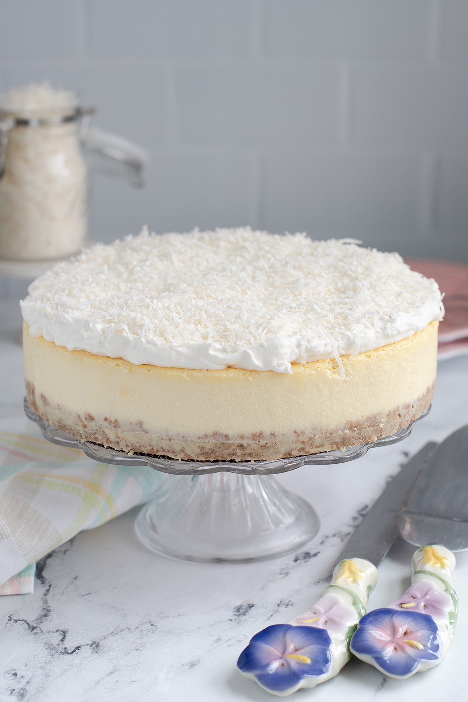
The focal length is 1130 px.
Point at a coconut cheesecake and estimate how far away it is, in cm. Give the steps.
Location: (232, 344)
Edge pixels: (25, 347), (436, 344)
Span in pixels = sqrt((436 - 25)^2 + (347 - 344)^2) = 411 px
Physical span ≈ 22.2 cm
Distance from the camera = focal length * physical span / span in pixels = 1130 * 22.2 / 411 = 61.0 cm
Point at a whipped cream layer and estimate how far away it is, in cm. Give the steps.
Location: (231, 301)
Edge pixels: (21, 305), (438, 298)
Span in pixels = sqrt((438 - 21)^2 + (305 - 298)^2) = 417 px
Physical span ≈ 23.6 cm
Distance from the camera = focal length * physical span / span in pixels = 1130 * 23.6 / 417 = 64.0 cm
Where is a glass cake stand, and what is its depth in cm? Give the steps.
Location: (221, 500)
Edge pixels: (27, 415), (403, 438)
Span in pixels = sqrt((403 - 27)^2 + (438 - 415)^2) = 377 px
Physical span ≈ 23.2 cm
Distance from the camera = focal length * physical span / span in pixels = 1130 * 23.2 / 377 = 69.5 cm
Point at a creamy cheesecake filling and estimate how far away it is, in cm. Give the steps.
Location: (231, 400)
Edge pixels: (29, 403), (431, 397)
Span in pixels = sqrt((431 - 29)^2 + (403 - 397)^2) = 402 px
Physical span ≈ 21.3 cm
Distance from the camera = focal length * physical span / span in pixels = 1130 * 21.3 / 402 = 59.9 cm
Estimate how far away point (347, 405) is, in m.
0.605
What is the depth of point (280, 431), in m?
0.596
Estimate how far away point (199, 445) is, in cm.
59.6
